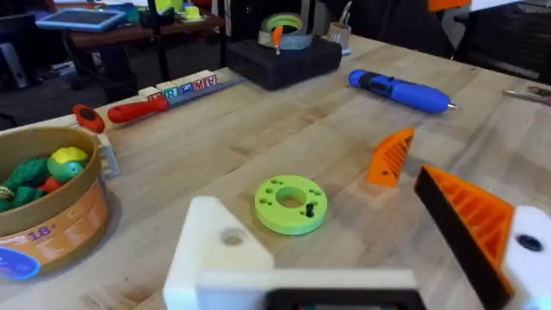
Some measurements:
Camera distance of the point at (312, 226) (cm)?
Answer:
36.1cm.
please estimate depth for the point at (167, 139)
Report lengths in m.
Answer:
Around 0.512m.
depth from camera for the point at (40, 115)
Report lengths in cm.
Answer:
About 224.5cm from the camera.
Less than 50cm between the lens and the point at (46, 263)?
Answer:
Yes
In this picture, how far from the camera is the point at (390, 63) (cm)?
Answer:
The camera is 82.7cm from the point at (390, 63).
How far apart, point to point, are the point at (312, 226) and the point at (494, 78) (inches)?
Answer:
Estimated: 27.5in.
